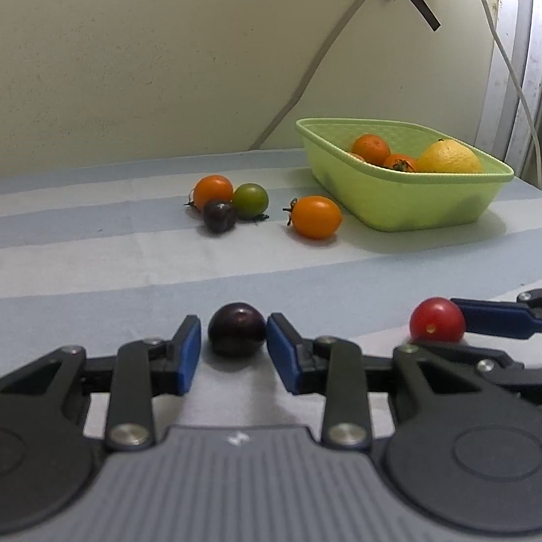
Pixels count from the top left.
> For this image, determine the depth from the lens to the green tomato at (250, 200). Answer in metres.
About 0.278 metres.
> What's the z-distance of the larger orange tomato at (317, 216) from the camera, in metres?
The camera is 0.254 metres from the larger orange tomato at (317, 216).
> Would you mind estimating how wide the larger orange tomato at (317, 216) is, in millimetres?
That'd be about 39 millimetres.
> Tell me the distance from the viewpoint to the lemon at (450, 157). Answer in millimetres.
About 268 millimetres.
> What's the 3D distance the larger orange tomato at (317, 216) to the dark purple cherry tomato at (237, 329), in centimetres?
Around 13.0 centimetres, point to point.
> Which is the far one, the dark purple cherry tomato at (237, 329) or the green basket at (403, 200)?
The more distant is the green basket.
